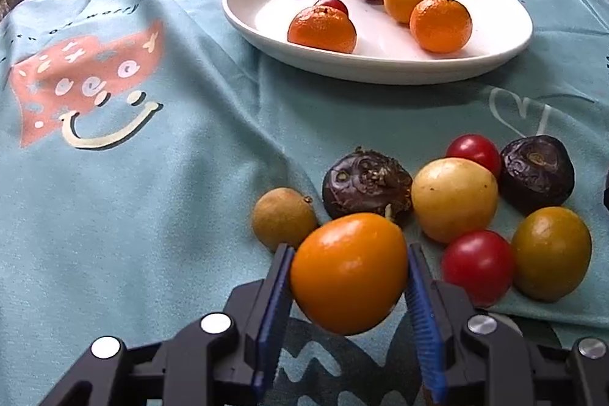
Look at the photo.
I need the light blue patterned cloth near column 104, row 168 at the small brown fruit near column 285, row 218. Do I move it left or right in the picture?
[a] left
[b] right
b
To reach the orange fruit near column 349, row 273, does the light blue patterned cloth near column 104, row 168 need to go left or right, judging by the image?
[a] left
[b] right
b
On the screen, which way vertically is the light blue patterned cloth near column 104, row 168 from the orange fruit near column 349, row 273? Up or down?
[a] down
[b] up
b
Tell me whether the orange fruit near column 349, row 273 has to head closer to the camera or farther from the camera to reach the light blue patterned cloth near column 104, row 168.
[a] closer
[b] farther
b
Is the orange fruit near column 349, row 273 under 76 millimetres wide?
[a] No
[b] Yes
b
If a person carried the small brown fruit near column 285, row 218 to the orange fruit near column 349, row 273, would they be moving it farther from the camera or closer to the camera?
[a] farther
[b] closer
b
